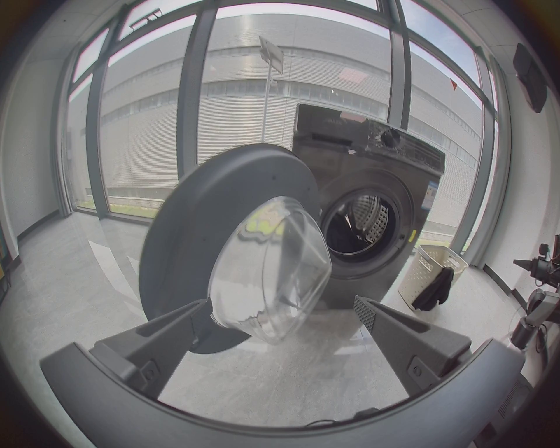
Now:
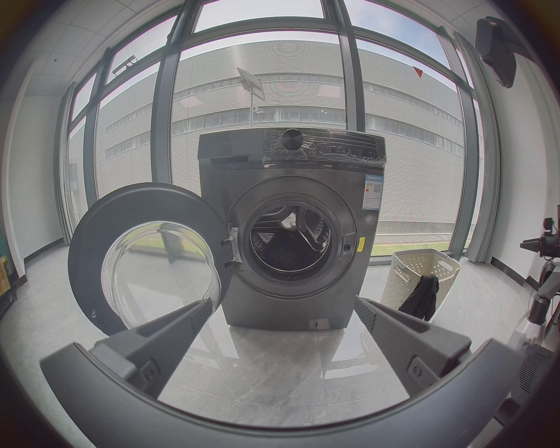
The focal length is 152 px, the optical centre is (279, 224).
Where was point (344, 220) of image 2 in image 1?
[406, 214]
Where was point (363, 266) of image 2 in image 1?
[408, 254]
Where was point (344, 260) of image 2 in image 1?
[396, 247]
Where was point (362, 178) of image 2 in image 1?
[427, 183]
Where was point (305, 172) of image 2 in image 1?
[393, 169]
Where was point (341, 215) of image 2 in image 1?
[406, 210]
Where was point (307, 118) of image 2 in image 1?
[354, 106]
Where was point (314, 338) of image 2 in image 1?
[353, 315]
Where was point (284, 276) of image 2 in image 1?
[344, 258]
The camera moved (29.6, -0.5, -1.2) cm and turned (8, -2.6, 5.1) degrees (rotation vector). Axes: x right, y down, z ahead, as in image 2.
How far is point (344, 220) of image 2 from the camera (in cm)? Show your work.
Same point in image 1: (406, 214)
Lens distortion: too large to triangulate
Depth by eye ≈ 46.2 cm
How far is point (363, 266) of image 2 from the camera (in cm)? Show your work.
Same point in image 1: (408, 254)
Lens distortion: too large to triangulate
Depth by eye ≈ 50.3 cm
